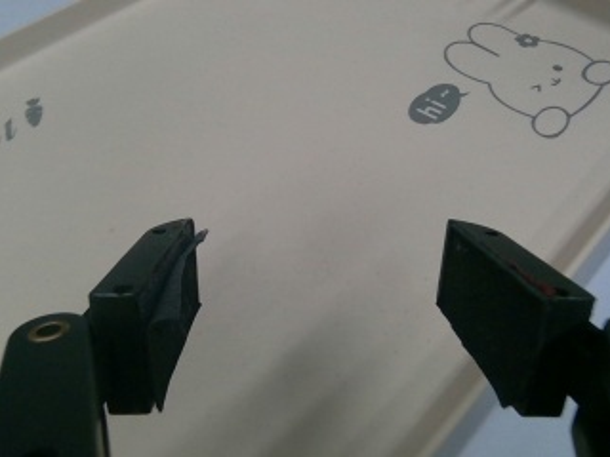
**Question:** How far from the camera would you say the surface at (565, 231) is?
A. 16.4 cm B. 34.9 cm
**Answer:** A

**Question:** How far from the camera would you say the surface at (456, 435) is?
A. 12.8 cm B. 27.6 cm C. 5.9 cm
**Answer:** A

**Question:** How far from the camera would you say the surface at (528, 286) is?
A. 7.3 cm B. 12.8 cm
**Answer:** A

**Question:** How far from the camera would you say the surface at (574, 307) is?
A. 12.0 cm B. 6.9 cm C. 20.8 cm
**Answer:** B

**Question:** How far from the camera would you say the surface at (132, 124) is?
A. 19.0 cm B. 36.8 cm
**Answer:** A

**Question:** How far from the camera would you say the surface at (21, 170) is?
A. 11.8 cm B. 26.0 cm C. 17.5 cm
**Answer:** C

